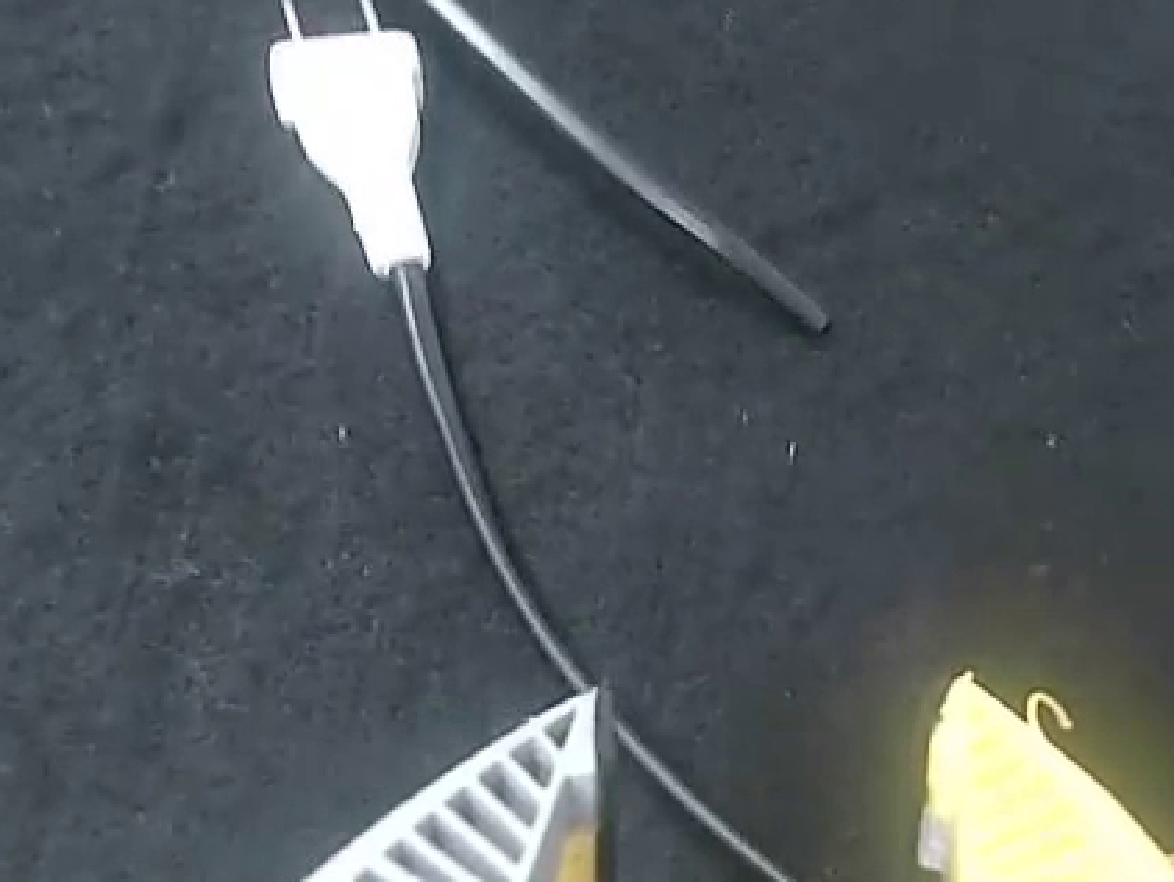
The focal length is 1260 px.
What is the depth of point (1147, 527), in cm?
20.6
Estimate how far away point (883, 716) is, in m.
0.19
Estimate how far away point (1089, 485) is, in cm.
20.8
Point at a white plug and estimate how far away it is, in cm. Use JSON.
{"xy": [349, 84], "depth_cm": 20.3}
